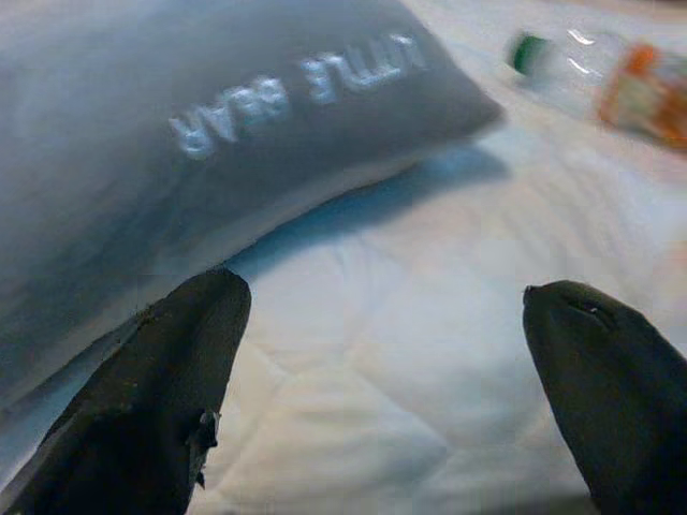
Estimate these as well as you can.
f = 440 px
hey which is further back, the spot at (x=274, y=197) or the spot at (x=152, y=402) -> spot at (x=274, y=197)
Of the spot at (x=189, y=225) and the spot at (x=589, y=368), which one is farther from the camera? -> spot at (x=189, y=225)
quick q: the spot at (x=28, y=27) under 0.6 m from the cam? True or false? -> true
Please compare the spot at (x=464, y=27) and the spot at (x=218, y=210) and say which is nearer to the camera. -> spot at (x=218, y=210)
